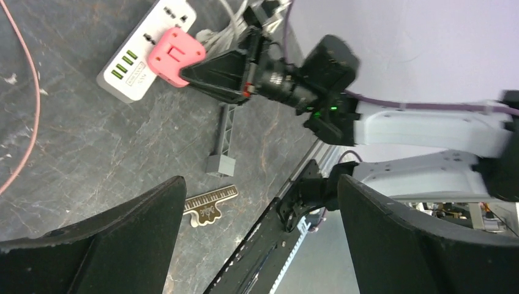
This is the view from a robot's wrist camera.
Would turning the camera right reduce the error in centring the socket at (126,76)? no
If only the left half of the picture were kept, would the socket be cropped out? no
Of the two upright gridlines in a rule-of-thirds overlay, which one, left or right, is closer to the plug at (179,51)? left
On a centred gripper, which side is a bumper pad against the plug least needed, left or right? right
